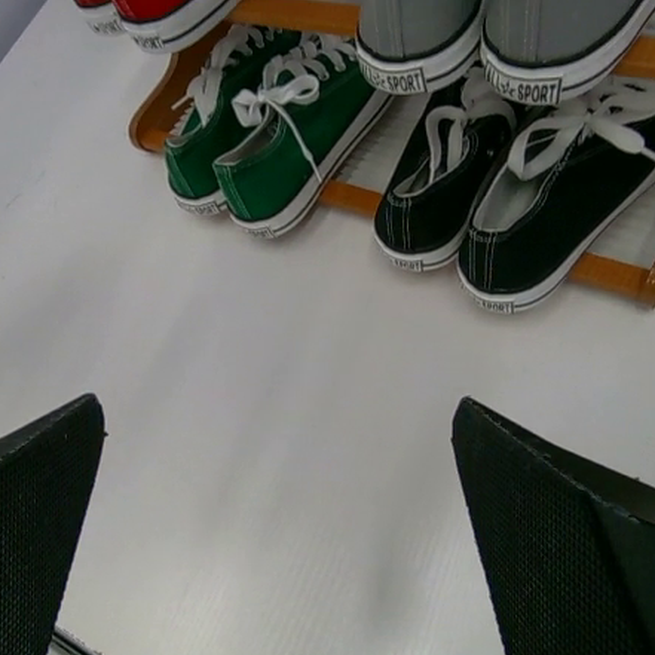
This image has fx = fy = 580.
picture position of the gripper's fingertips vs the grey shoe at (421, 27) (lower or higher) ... lower
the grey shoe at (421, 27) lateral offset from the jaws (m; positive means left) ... -0.067
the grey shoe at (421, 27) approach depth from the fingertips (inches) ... 8.3
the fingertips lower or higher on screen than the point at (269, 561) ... higher
